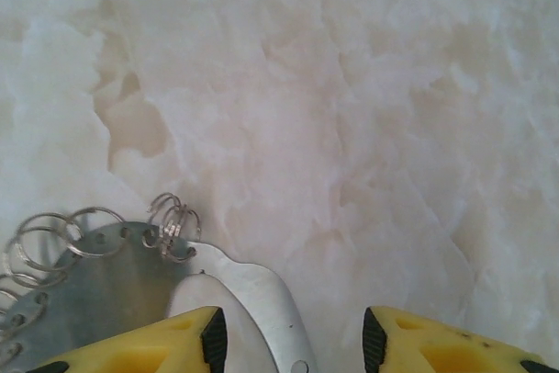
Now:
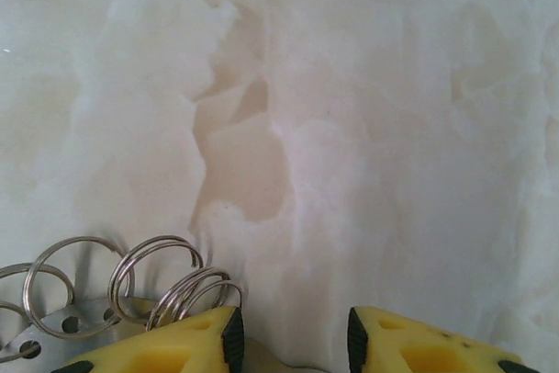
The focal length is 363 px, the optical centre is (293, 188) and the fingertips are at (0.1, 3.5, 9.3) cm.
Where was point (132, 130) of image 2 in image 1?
[56, 118]
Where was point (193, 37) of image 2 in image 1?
[80, 56]
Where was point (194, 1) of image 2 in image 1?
[74, 34]
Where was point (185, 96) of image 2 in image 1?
[84, 92]
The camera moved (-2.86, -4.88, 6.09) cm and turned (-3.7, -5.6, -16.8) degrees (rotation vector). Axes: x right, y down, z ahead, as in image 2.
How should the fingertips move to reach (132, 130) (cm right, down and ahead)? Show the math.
Same point in image 1: (56, 118)
Lens distortion: small
Without the rotation = (56, 118) rotated by (3.7, 5.6, 16.8) degrees = (131, 39)
Shift in y = 39 - 130 = -91 px
Pixels from centre = 39 - 188 = -149 px
Depth = (focal length · move down - pixels from centre · move ahead) / shift = (363 · (-4.88) - (-149) · 6.09) / (-91) = (-1771.44 - (-907.41)) / (-91) = -864.03 / (-91) = 9.5 cm
Right of the camera = (x - centre x) · depth / focal length = (132 - 293) · 9.5 / 363 = -4.2 cm
Down from the camera = (y - centre y) · depth / focal length = (130 - 188) · 9.5 / 363 = -1.5 cm
From the fingertips = (right, down, depth) - fingertips = (-4.2, -1.5, 9.5) - (0.1, 3.5, 9.3) = (-4.3, -5.0, 0.2) cm
Between the fingers? no
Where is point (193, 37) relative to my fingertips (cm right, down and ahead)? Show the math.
Same point in image 1: (80, 56)
Lens distortion: small
Without the rotation = (80, 56) rotated by (3.7, 5.6, 16.8) degrees = (168, -15)
Shift in y = -15 - 37 = -52 px
Pixels from centre = -15 - 188 = -203 px
Depth = (focal length · move down - pixels from centre · move ahead) / shift = (363 · (-4.88) - (-203) · 6.09) / (-52) = (-1771.44 - (-1236.27)) / (-52) = -535.17 / (-52) = 10.3 cm
Right of the camera = (x - centre x) · depth / focal length = (193 - 293) · 10.3 / 363 = -2.8 cm
Down from the camera = (y - centre y) · depth / focal length = (37 - 188) · 10.3 / 363 = -4.3 cm
From the fingertips = (right, down, depth) - fingertips = (-2.8, -4.3, 10.3) - (0.1, 3.5, 9.3) = (-2.9, -7.8, 1.0) cm
Between the fingers? no
